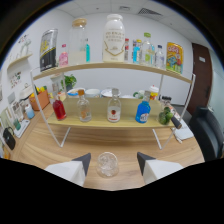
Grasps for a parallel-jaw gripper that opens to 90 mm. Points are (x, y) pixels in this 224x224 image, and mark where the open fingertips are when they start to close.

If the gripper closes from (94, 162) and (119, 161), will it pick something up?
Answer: Yes

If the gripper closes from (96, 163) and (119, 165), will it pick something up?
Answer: Yes

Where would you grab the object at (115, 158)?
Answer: [[94, 166], [120, 165]]

